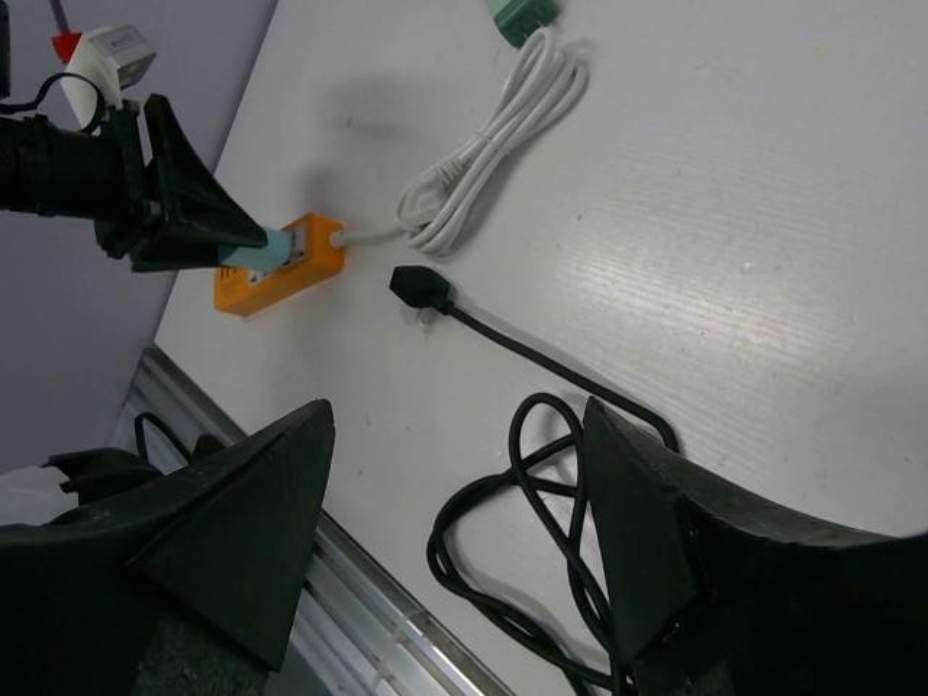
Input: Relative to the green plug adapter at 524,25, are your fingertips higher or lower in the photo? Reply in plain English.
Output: The fingertips are lower in the photo.
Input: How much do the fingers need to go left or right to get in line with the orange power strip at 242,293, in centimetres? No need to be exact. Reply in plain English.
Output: The off-center distance of the orange power strip at 242,293 from the gripper centerline is 22 centimetres left.
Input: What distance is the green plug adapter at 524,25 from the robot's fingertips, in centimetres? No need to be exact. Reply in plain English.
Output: The distance separating the green plug adapter at 524,25 from the fingertips is 36 centimetres.
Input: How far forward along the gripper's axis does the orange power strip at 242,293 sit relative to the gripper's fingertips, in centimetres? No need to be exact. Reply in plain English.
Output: The orange power strip at 242,293 lies ahead of the gripper tips, along the gripper axis, by 30 centimetres.
